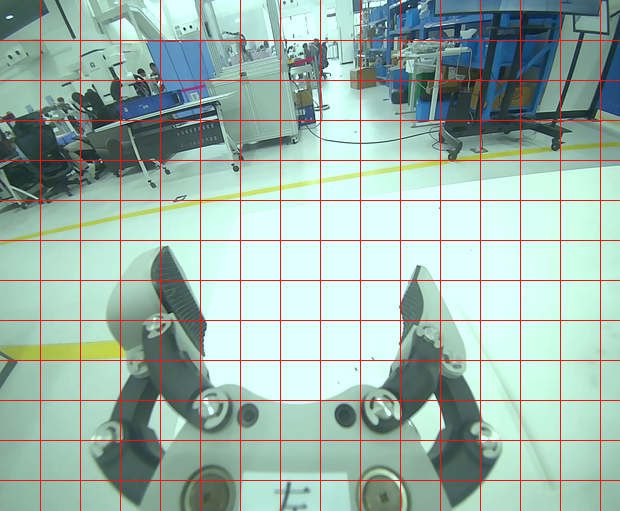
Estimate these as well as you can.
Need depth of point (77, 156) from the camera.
3.07 m

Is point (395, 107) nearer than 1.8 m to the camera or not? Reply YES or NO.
NO

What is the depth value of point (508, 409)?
0.21 m

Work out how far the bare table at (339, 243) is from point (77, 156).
4.44 m

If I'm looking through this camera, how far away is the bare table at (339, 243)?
0.41 m

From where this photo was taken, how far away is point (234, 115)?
2.62 m

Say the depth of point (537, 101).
2.18 m

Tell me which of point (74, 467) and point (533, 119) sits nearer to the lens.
Point (74, 467)

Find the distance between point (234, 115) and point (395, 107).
2.32 m

